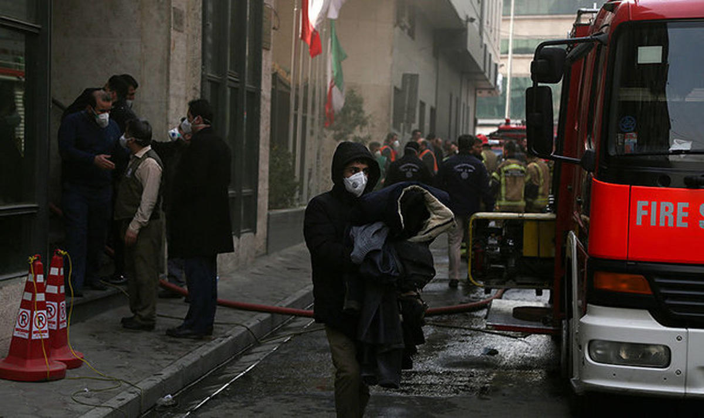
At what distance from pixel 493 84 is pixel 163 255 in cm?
4939

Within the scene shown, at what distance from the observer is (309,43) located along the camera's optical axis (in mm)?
17859

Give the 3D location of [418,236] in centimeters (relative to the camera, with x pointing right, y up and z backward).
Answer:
(33, -14, -506)

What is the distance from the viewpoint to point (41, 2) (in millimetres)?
8211

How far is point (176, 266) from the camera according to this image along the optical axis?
1094cm

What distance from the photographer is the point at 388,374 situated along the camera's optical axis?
16.5ft

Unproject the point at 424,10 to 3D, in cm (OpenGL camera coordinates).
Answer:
(228, 625, -3222)

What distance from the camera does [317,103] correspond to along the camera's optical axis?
67.1ft

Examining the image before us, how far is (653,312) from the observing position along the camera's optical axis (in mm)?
5688

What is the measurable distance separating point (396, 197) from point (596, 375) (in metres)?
1.72

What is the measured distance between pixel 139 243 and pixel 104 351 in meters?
1.05

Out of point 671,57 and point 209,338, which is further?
point 209,338

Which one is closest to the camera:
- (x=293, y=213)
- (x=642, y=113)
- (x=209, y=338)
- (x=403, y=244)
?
(x=403, y=244)

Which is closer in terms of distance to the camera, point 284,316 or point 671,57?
point 671,57

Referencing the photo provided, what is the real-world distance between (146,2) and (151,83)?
2.80 ft

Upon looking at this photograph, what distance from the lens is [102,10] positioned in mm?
10789

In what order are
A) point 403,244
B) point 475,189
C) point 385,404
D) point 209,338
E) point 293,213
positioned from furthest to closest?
point 293,213 → point 475,189 → point 209,338 → point 385,404 → point 403,244

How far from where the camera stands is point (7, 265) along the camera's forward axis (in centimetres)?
800

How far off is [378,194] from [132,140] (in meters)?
4.07

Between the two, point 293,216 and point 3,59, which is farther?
point 293,216

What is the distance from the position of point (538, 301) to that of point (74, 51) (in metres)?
5.90

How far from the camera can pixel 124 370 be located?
24.0 feet

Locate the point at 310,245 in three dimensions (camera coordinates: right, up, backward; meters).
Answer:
(-0.21, -0.19, -5.23)
